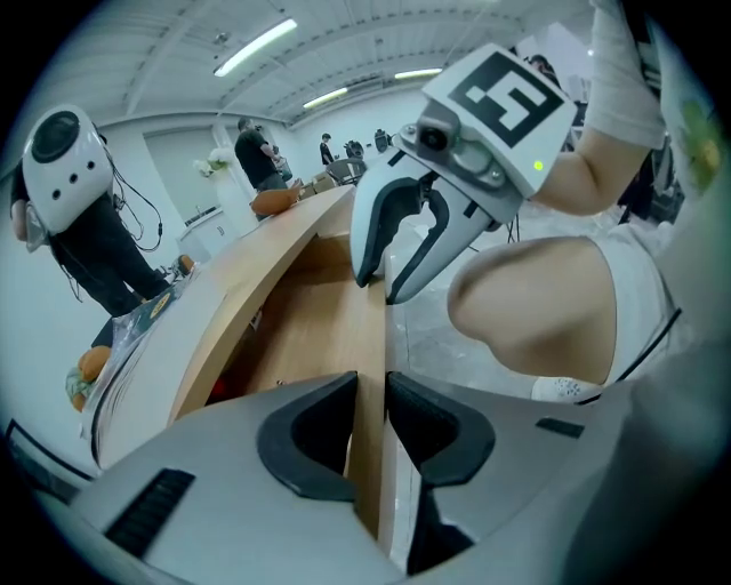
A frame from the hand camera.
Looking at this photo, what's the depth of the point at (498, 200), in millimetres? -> 93 millimetres from the camera.
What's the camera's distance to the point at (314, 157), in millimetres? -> Roughly 4326 millimetres from the viewpoint.
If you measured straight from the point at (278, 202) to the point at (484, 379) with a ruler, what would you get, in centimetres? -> Straight line: 84.8 centimetres.
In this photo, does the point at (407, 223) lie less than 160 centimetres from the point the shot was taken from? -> Yep.
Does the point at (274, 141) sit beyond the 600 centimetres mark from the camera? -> Nope.
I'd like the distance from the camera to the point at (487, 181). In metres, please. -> Depth: 0.087 metres.
